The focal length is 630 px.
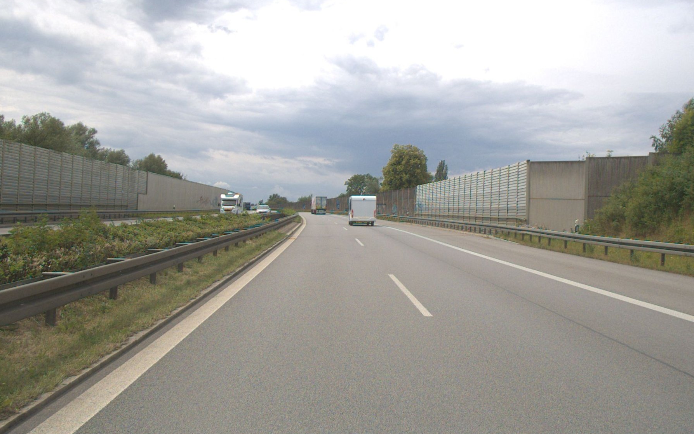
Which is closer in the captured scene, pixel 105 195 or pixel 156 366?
pixel 156 366

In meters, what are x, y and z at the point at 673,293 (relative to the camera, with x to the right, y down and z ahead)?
(6.39, 1.43, 12.21)

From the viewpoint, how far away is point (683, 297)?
460 inches

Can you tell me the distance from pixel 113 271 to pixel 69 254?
4.46 feet

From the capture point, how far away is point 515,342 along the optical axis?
296 inches

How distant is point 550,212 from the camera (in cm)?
3470

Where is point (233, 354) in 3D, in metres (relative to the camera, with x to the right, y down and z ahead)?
(-1.21, 1.39, 6.73)

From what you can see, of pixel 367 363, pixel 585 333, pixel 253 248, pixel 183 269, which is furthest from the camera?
pixel 253 248

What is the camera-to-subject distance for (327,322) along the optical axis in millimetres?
8729

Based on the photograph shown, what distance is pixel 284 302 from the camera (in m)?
10.5

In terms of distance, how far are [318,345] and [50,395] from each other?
117 inches

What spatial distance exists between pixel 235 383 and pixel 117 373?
1.23m

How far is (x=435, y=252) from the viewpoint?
23.8 metres

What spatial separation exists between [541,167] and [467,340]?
29.2 meters

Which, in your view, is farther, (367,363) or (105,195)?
(105,195)

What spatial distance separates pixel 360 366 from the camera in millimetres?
6293

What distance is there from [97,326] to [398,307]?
15.6 ft

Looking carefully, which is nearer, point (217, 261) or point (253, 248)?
point (217, 261)

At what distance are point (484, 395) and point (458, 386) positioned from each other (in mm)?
360

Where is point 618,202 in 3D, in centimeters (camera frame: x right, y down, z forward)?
(1339, -67, 3077)

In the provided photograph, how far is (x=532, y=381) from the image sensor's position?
586cm

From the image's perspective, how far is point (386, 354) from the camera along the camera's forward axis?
679cm

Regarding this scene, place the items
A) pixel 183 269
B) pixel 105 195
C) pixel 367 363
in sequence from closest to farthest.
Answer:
1. pixel 367 363
2. pixel 183 269
3. pixel 105 195
